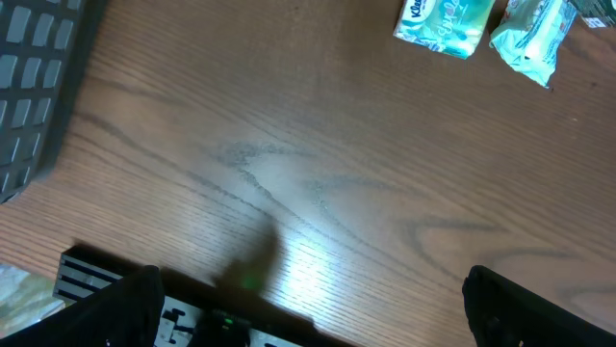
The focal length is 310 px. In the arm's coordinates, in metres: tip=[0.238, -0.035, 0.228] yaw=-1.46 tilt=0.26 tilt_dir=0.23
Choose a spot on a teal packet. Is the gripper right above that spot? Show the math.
Teal packet: pixel (529, 34)
Where the gripper would land: (315, 162)
Offset right in the picture ≈ 0.177 m
Offset up in the picture ≈ 0.118 m
Picture right, in the arm's axes = (cos(yaw), sin(yaw)) = (cos(-1.46), sin(-1.46)) = (0.111, -0.994)
Picture up, in the arm's axes = (-sin(yaw), cos(yaw)) = (0.994, 0.111)
Move = offset right × picture right + offset up × picture up = 0.177 × (0.111, -0.994) + 0.118 × (0.994, 0.111) = (0.137, -0.163) m
Target = tip + move = (0.238, -0.035) + (0.137, -0.163) = (0.375, -0.198) m
Distance to move = √(0.137² + (-0.163)²) = 0.213 m
Lined up (within 0.02 m)? 0.213 ≥ 0.02, so no
